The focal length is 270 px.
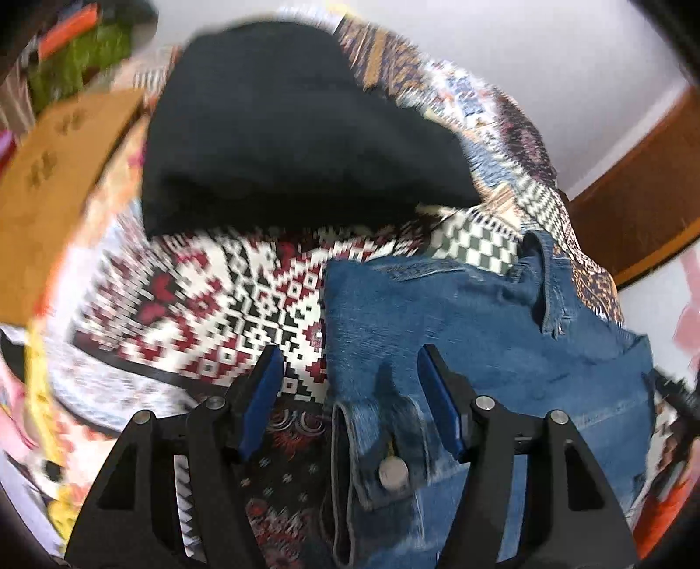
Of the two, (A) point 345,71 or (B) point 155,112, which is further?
(A) point 345,71

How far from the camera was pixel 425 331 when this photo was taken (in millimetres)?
176

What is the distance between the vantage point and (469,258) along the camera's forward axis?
24.0cm

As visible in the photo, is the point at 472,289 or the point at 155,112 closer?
the point at 155,112

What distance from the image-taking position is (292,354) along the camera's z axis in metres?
0.163

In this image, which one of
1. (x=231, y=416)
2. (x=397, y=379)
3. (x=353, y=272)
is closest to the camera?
(x=231, y=416)

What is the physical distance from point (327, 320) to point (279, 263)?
51 mm

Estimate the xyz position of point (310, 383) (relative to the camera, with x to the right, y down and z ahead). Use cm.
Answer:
(-2.5, 6.4, 16.2)

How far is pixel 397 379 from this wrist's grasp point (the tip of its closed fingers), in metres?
0.043

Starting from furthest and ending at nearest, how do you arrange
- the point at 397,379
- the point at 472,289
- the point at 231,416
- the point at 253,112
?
the point at 472,289 > the point at 397,379 > the point at 253,112 > the point at 231,416

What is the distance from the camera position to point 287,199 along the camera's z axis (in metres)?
0.142

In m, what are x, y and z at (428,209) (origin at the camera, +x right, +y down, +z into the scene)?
(0.067, -0.063, 0.218)

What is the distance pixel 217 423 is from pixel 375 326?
0.115 m

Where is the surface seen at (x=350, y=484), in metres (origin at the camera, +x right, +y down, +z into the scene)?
(0.000, 0.098, 0.104)

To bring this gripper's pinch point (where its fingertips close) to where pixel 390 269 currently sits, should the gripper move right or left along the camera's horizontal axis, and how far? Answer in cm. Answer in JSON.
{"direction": "right", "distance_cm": 2.9}

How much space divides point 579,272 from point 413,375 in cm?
45.5

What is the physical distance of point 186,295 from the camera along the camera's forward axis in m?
0.138

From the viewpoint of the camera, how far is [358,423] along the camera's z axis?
0.387 feet

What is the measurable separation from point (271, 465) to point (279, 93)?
230 millimetres

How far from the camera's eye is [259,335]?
0.155 meters

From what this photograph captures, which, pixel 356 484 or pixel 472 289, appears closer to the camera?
pixel 356 484

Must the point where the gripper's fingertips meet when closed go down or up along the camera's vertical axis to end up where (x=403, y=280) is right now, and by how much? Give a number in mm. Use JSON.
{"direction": "up", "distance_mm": 36}

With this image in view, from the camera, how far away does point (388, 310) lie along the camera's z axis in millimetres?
173

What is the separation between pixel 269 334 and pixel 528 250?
0.267 meters

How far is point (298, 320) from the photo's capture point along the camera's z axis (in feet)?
0.561

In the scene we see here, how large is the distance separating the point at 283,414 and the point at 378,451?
0.219 feet

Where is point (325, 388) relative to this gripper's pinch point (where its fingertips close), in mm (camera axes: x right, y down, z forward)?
(-16, 33, 33)
